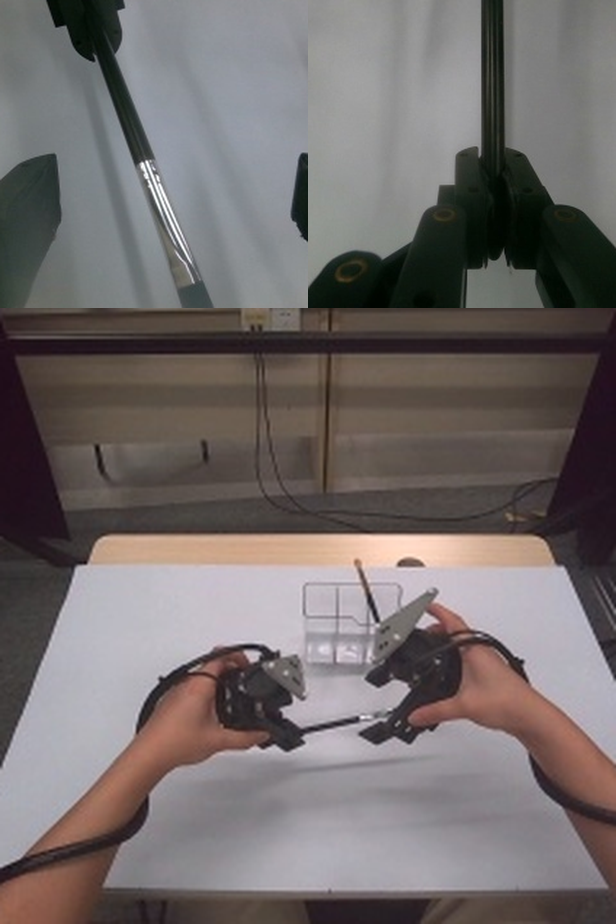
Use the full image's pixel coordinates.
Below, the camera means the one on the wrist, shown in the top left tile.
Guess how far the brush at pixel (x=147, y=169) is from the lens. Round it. 11 centimeters
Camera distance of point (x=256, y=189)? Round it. 18 centimeters
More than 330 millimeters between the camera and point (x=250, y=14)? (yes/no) No
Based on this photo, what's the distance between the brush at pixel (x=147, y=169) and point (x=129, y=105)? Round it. 3 centimeters
